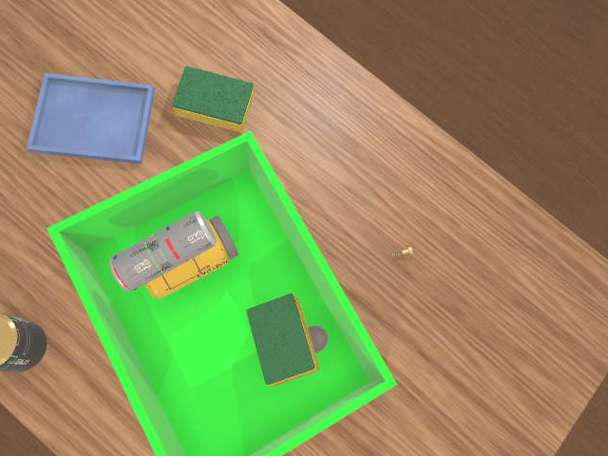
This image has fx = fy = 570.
Prompt: Not the pixel distance, the real one: how far is the can located at 0,343 from the sponge located at 282,340 (inches)? Tell me briefly.
Response: Around 14.0 inches, point to point.

Prompt: What's the camera depth reading for the sponge located at 282,340 (inches)? Tell me briefly.
Response: 31.2 inches, roughly.

Prompt: Which is the far one, the surface at 187,242 or the surface at 290,237? Tell me briefly.
Response: The surface at 290,237 is the farther one.

